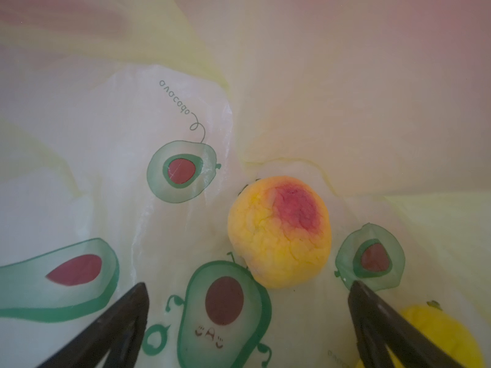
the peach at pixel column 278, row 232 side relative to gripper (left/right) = Right.
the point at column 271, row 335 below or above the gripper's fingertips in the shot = Below.
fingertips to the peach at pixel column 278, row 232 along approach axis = 21 millimeters.
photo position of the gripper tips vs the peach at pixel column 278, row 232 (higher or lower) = Lower.
